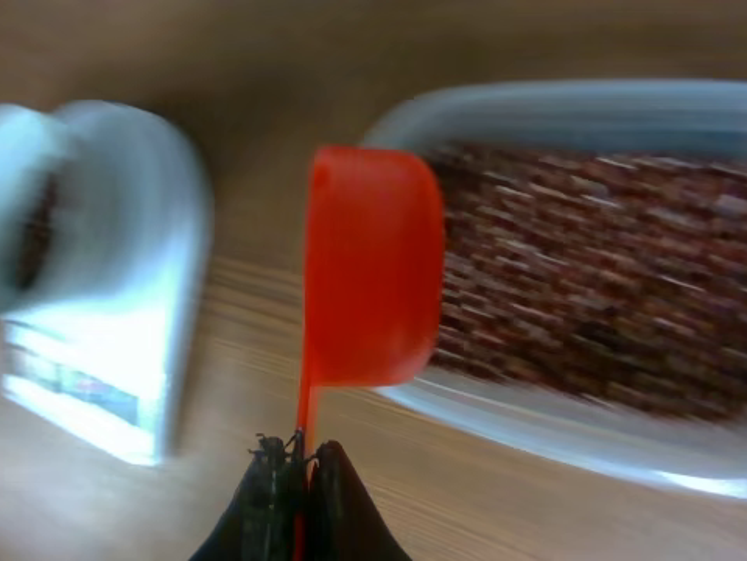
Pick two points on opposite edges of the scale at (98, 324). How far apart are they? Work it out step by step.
True span ≈ 22.3 cm
Edge pixels: (36, 412), (94, 102)
Span in pixels = √((94 - 36)² + (412 - 102)²) = 315 px
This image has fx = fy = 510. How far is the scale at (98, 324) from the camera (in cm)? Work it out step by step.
Depth = focal length × true span / span in pixels = 510 × 22.3 / 315 = 36.1 cm
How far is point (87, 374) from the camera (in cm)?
33.6
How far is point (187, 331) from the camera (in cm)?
32.4
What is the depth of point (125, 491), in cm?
34.1
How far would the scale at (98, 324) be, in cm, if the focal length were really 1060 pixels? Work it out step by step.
Depth = focal length × true span / span in pixels = 1060 × 22.3 / 315 = 75.0 cm
